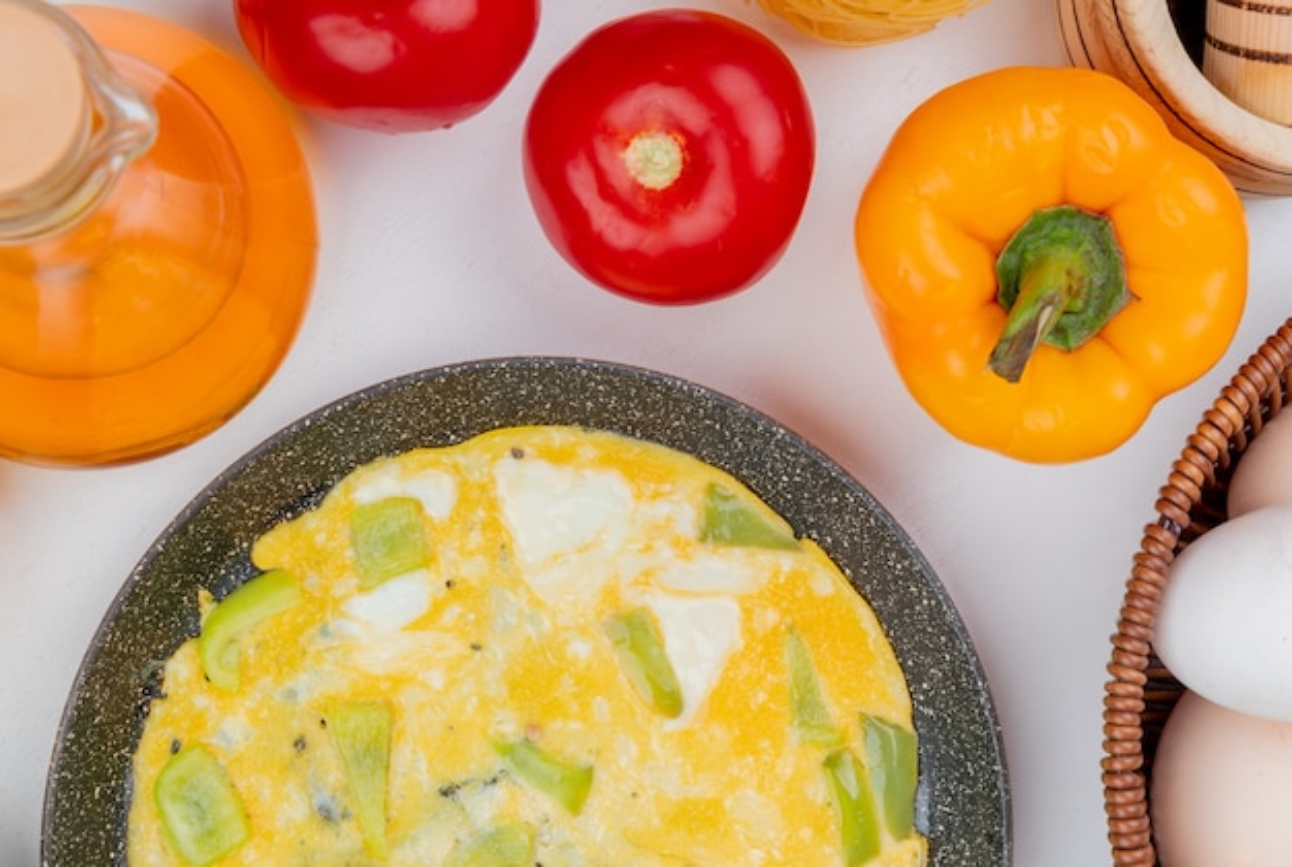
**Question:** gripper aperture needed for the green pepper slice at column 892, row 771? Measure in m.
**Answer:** 0.011 m wide.

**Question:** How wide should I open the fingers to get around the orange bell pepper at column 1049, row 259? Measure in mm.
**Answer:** About 82 mm, judging by the image.

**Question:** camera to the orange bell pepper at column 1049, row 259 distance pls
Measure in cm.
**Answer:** 53.8 cm, roughly.

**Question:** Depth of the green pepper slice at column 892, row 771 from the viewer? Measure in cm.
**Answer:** About 59.4 cm from the camera.

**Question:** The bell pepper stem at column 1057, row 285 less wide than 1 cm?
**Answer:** no

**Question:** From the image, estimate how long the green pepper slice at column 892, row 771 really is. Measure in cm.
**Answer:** That's around 2.7 cm.

